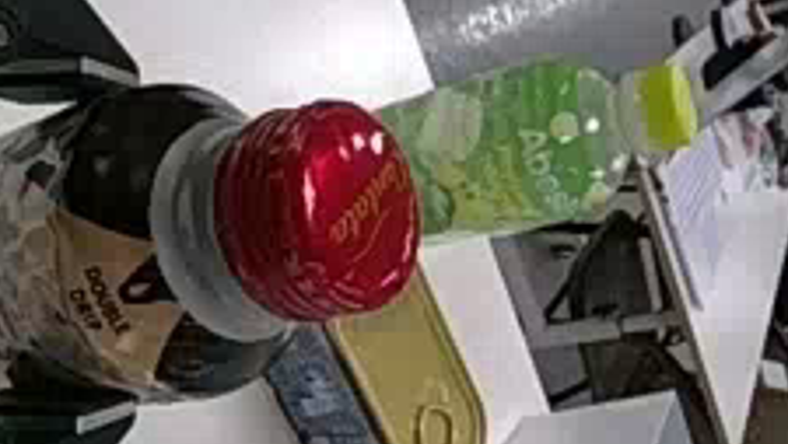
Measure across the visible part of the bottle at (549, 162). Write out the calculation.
Real size ~ 5.6 cm
Endpoints: (526, 64), (562, 217)
Size in pixels = sqrt((562 - 526)**2 + (217 - 64)**2) = 157 px
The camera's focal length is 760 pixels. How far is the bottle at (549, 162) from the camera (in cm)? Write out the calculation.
Depth = focal length * real size / size in pixels = 760 * 5.6 / 157 = 27.1 cm
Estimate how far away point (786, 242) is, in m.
1.94
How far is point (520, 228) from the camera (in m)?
0.29
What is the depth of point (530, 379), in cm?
45.0
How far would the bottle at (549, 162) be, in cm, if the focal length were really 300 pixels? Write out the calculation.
Depth = focal length * real size / size in pixels = 300 * 5.6 / 157 = 10.7 cm
